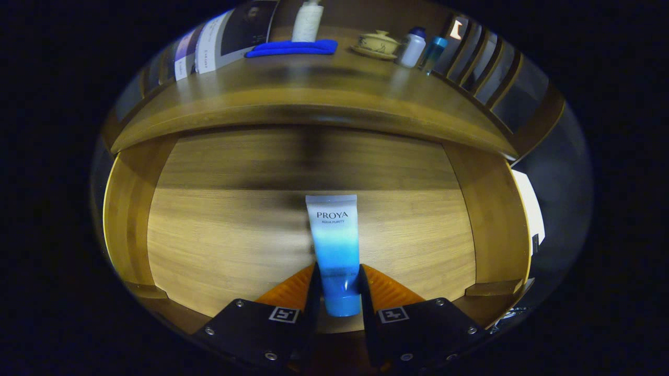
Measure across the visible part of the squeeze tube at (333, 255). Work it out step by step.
Actual size ≈ 3.4 cm
Edge pixels: (315, 256), (359, 254)
Size in pixels = √((359 - 315)² + (256 - 254)²) = 44 px
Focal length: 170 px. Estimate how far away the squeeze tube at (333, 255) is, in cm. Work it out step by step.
Depth = focal length · actual size / size in pixels = 170 · 3.4 / 44 = 13.1 cm
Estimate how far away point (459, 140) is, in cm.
11.5
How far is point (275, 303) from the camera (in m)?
0.074
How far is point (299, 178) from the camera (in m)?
0.195
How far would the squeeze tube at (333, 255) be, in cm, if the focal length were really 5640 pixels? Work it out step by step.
Depth = focal length · actual size / size in pixels = 5640 · 3.4 / 44 = 435.8 cm
